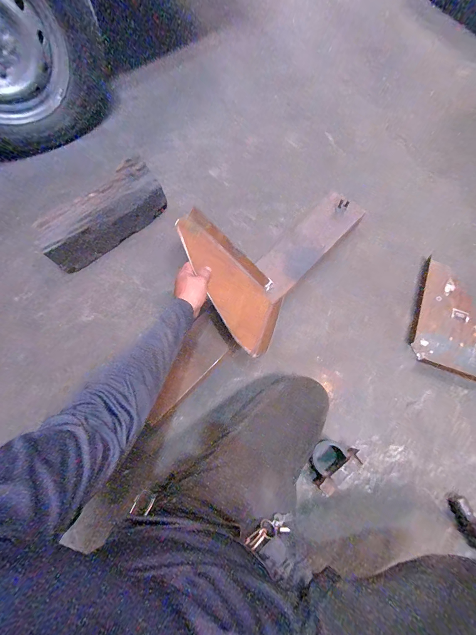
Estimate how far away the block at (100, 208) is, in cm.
88.6
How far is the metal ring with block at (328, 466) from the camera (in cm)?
68.1
